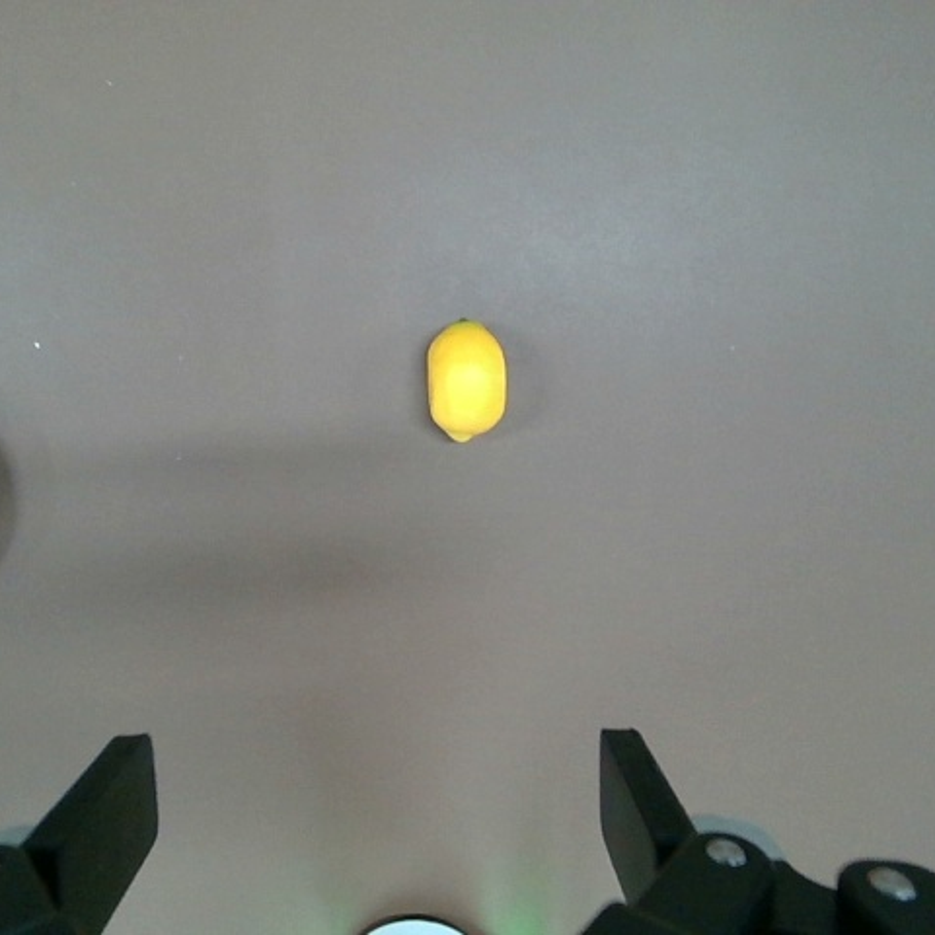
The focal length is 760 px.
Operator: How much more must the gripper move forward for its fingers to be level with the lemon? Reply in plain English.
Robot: Roughly 399 mm.
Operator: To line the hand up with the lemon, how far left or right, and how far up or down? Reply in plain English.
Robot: I'd say 41 mm to the right and 98 mm up.
